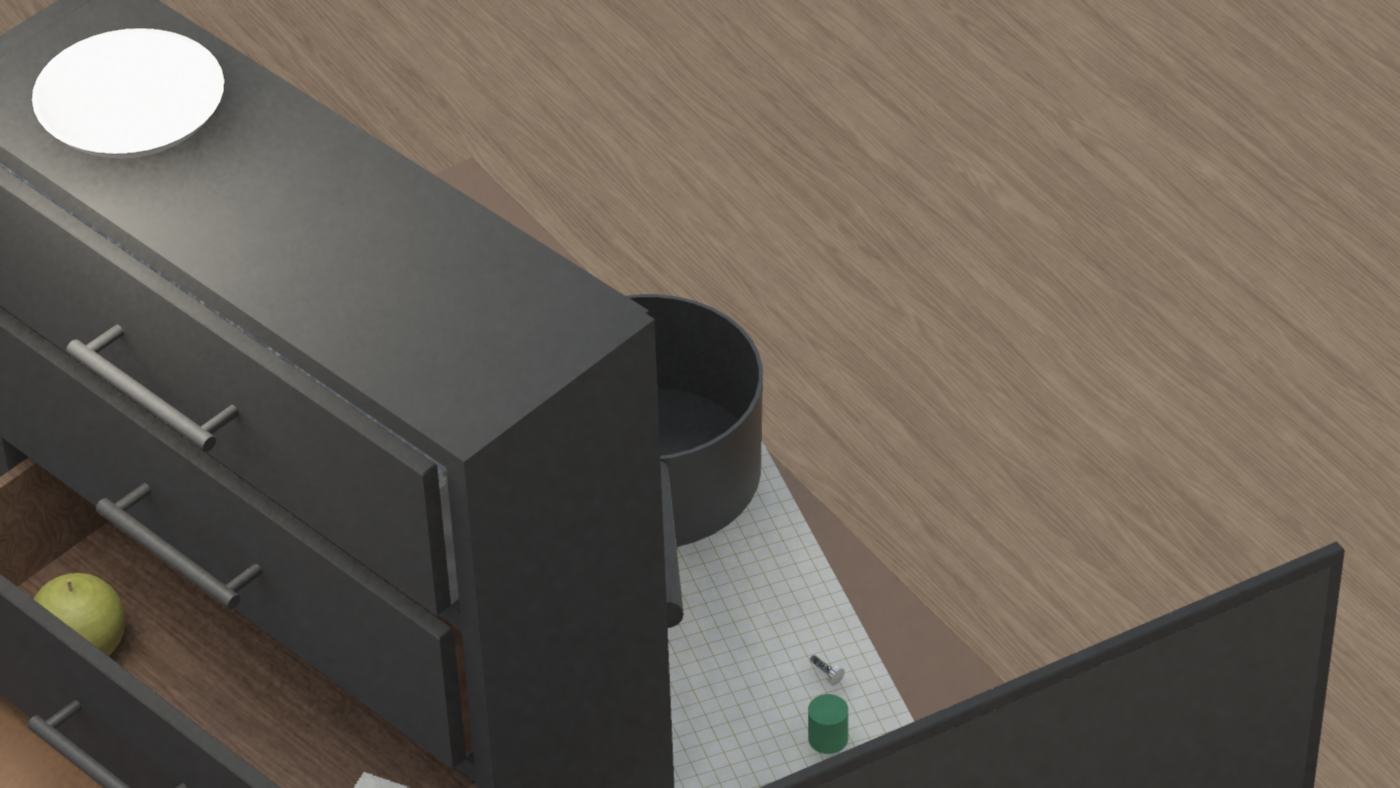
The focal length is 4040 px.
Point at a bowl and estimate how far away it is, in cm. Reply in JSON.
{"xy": [128, 92], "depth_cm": 257.2}
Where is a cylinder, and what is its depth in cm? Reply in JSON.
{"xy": [828, 723], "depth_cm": 273.5}
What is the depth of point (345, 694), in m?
2.778
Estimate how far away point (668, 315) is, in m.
2.954
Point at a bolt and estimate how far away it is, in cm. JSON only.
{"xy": [830, 671], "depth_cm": 279.1}
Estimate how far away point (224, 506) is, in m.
2.571
